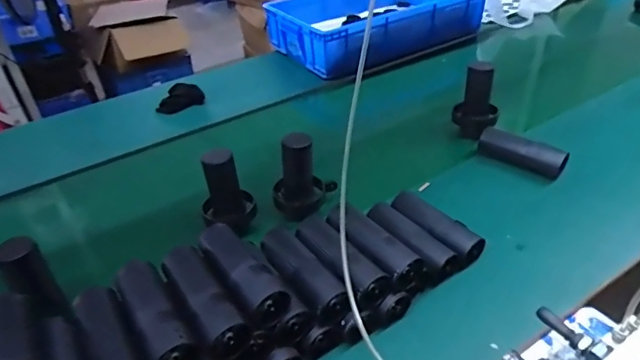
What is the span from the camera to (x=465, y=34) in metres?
1.541

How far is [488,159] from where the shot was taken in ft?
3.208

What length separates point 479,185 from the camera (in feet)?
3.036

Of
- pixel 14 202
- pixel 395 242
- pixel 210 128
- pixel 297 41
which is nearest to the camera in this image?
pixel 395 242

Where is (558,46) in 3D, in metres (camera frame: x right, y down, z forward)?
(0.978, -0.547, 1.915)

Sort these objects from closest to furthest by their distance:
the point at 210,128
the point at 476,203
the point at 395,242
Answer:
the point at 395,242
the point at 476,203
the point at 210,128

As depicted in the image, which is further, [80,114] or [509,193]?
[80,114]

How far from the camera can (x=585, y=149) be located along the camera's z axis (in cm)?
106.2

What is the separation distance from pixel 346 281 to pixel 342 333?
97mm

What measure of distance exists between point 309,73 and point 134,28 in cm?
144.6

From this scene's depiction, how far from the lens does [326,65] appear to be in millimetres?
1339

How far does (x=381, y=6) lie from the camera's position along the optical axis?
1.758 m

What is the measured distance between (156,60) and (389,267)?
2.415m

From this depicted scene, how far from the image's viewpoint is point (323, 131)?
112.5 centimetres

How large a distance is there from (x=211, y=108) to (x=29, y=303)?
846 millimetres

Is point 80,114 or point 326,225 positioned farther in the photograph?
point 80,114

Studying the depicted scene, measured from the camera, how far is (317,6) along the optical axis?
164.3 cm

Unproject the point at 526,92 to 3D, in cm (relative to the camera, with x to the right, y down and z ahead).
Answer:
(85.9, -36.4, 193.4)

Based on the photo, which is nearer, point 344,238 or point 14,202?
point 344,238

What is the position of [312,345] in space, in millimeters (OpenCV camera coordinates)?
(-11, 226, 619)

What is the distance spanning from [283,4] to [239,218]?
3.390 ft

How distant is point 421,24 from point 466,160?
2.056 feet

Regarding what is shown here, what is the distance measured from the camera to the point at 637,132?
3.384 feet
